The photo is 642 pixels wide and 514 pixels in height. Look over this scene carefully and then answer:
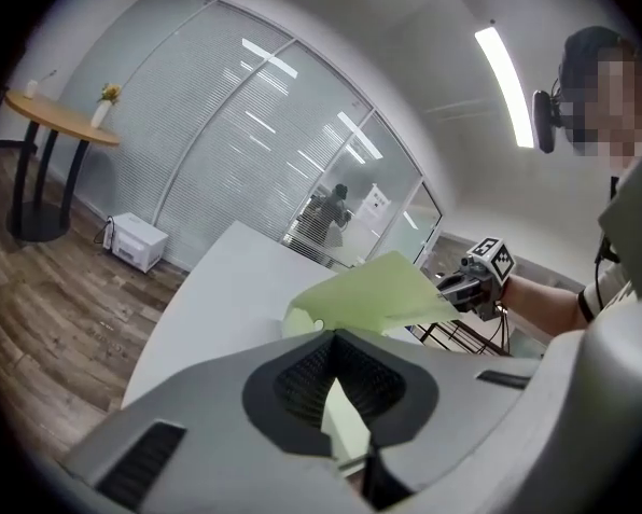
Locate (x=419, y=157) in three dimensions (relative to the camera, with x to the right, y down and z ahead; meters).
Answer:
(1.294, -1.299, 1.725)

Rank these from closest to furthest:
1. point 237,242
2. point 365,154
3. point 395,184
point 237,242, point 365,154, point 395,184

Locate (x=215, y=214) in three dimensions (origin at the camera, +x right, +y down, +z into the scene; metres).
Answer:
(-0.879, -0.346, 1.198)

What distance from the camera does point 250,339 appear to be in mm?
222

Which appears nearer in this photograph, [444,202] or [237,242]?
[237,242]

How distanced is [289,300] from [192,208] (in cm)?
129.7

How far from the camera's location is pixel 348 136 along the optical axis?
133.0cm

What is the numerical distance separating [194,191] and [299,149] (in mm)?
950

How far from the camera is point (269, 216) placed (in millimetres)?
1370

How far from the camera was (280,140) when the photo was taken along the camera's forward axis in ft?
3.80

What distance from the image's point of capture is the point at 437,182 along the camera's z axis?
2.00 meters

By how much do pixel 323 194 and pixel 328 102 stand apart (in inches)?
34.88

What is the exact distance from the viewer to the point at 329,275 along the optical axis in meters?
0.95

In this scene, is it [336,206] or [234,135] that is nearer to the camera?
[234,135]

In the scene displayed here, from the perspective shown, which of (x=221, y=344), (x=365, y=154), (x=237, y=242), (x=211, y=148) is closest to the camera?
(x=221, y=344)

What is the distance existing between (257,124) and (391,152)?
1412mm

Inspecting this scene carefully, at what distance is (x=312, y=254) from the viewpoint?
166.2 centimetres

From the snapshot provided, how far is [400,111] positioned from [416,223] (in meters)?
1.52

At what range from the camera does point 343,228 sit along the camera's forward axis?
1.68m

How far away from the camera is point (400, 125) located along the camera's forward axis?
4.822 feet

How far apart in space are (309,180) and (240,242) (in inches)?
41.58

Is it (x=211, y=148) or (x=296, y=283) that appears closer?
(x=296, y=283)

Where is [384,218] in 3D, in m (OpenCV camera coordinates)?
(0.756, -0.465, 1.840)
